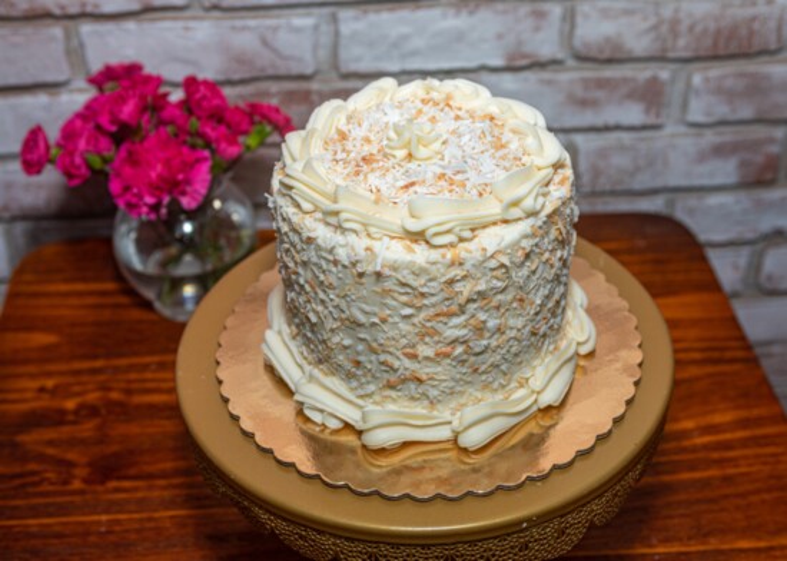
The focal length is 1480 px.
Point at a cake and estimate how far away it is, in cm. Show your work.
Pixel: (424, 264)
Edges: (418, 80), (429, 441)
Span in the image = √((429 - 418)² + (441 - 80)²) = 361 px
Actual span ≈ 20.4 cm
Distance = focal length × actual span / span in the image = 1480 × 20.4 / 361 = 83.6 cm
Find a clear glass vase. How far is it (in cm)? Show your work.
Pixel: (185, 249)
Edges: (129, 282), (252, 208)
Span in the image = √((252 - 129)² + (282 - 208)²) = 144 px
Actual span ≈ 10.7 cm
Distance = focal length × actual span / span in the image = 1480 × 10.7 / 144 = 110.0 cm
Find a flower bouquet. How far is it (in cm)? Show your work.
Pixel: (163, 175)
Edges: (106, 66), (215, 281)
Span in the image = √((215 - 106)² + (281 - 66)²) = 241 px
Actual span ≈ 17.0 cm
Distance = focal length × actual span / span in the image = 1480 × 17.0 / 241 = 104.4 cm
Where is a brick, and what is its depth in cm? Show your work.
Pixel: (206, 47)
Edges: (83, 45), (315, 47)
Span in the image = √((315 - 83)² + (47 - 45)²) = 232 px
Actual span ≈ 17.7 cm
Distance = focal length × actual span / span in the image = 1480 × 17.7 / 232 = 112.9 cm
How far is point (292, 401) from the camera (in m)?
0.875
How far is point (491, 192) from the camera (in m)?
0.816
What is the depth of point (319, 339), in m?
0.860
